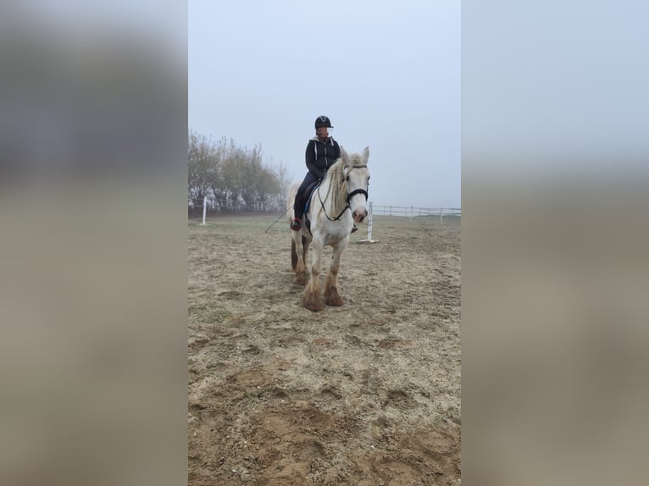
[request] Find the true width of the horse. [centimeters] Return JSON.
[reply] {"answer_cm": 76}
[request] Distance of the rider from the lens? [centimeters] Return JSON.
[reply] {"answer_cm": 444}
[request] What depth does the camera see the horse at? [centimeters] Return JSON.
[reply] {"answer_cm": 396}
